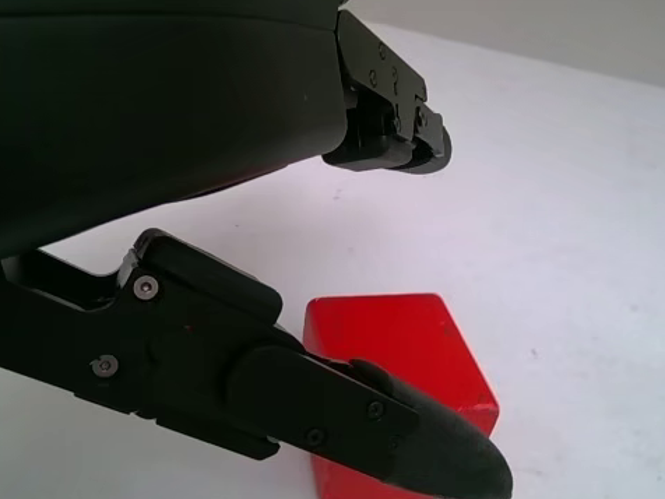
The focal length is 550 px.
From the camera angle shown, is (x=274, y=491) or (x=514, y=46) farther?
(x=514, y=46)

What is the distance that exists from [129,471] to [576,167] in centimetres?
35.6

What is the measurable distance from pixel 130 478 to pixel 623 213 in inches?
12.87

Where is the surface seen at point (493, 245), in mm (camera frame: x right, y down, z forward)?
(91, -2, 317)

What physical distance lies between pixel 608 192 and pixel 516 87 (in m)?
0.177

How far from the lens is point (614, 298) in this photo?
0.291 metres

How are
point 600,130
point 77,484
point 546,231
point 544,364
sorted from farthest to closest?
1. point 600,130
2. point 546,231
3. point 544,364
4. point 77,484

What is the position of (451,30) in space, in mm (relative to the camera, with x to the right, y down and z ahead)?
(125, -231, 590)

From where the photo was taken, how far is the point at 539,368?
0.248 m

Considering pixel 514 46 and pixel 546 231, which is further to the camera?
pixel 514 46

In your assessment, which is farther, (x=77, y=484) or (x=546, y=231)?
(x=546, y=231)

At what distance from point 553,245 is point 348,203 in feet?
0.396

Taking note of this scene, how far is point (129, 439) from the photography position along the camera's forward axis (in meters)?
0.195

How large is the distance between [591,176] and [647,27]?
236 mm

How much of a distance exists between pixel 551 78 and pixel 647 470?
424 mm

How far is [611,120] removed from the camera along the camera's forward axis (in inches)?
18.81

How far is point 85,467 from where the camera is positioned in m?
0.185

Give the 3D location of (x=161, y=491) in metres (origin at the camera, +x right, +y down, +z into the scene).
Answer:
(-0.059, 0.083, 0.182)

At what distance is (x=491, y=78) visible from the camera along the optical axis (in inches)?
20.68

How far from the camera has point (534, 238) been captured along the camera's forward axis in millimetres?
327

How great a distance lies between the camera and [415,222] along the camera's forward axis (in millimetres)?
324

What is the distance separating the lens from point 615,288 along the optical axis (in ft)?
0.975

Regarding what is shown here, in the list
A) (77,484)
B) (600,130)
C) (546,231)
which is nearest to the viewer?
(77,484)
